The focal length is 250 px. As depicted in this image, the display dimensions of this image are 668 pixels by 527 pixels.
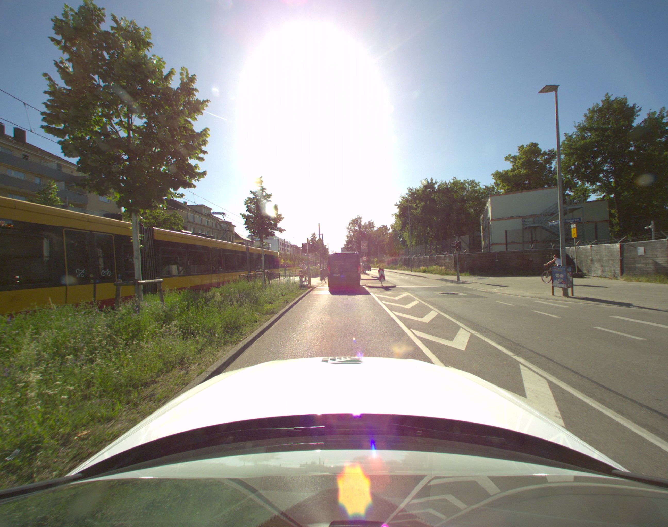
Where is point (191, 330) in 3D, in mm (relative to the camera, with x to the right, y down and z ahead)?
(-2852, 1309, 4827)

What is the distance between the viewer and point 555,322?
19.9 ft

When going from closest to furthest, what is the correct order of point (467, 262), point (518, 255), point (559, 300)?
point (559, 300) → point (518, 255) → point (467, 262)

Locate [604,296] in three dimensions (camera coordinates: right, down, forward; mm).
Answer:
(10341, 1311, 9735)

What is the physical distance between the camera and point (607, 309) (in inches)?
296

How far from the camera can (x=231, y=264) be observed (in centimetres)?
1750

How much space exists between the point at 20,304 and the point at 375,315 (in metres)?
8.59

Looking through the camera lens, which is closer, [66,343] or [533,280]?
[66,343]

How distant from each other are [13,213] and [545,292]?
17.9 meters

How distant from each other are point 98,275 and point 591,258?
2656 cm

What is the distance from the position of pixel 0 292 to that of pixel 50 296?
0.94m

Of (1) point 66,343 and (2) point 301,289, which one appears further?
(2) point 301,289

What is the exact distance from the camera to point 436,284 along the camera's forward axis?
16.7 m

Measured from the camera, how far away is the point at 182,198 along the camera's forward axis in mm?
5728

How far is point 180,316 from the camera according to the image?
5.42m

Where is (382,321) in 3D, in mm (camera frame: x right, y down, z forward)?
(1133, 1516, 6412)

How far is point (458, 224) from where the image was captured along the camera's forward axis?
40.9 m

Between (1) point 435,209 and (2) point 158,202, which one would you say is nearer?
(2) point 158,202

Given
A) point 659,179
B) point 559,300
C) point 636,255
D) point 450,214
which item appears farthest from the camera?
point 450,214

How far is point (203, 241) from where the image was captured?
14.1 meters

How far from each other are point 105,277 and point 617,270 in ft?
82.4

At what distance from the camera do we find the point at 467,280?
61.0ft

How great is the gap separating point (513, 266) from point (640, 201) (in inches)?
1273
